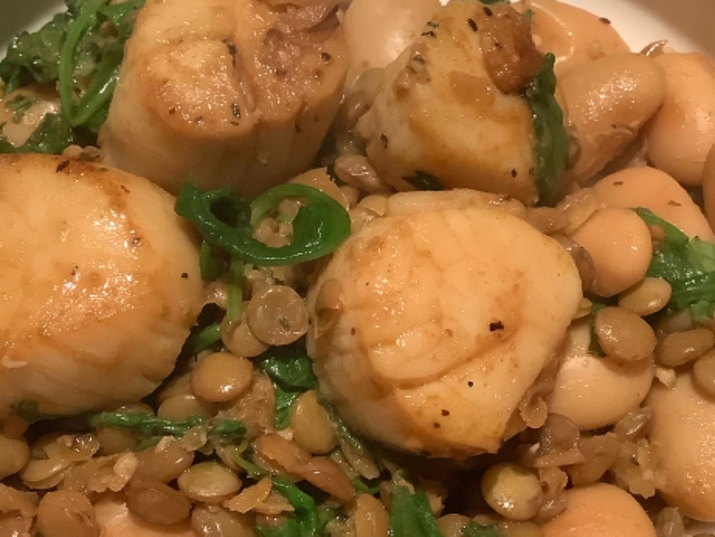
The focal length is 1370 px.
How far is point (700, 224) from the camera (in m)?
0.18
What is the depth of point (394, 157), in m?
0.17
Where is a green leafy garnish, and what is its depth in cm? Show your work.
Pixel: (245, 216)
Opposite edges: (176, 210), (349, 232)
Size in pixels = √((349 − 176)² + (232 − 210)²) = 174 px
Real size ≈ 2.1 cm
Distance from the camera = focal length × real size / size in pixels = 1370 × 2.1 / 174 = 16.5 cm
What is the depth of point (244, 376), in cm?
16.3
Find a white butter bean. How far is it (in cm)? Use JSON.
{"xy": [714, 450], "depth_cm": 16.9}
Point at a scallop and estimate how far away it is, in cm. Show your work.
Pixel: (439, 325)
Opposite edges: (334, 402), (557, 244)
Size in pixels = √((557 − 334)² + (402 − 244)²) = 273 px
Real size ≈ 3.1 cm
Distance from the camera = focal length × real size / size in pixels = 1370 × 3.1 / 273 = 15.6 cm
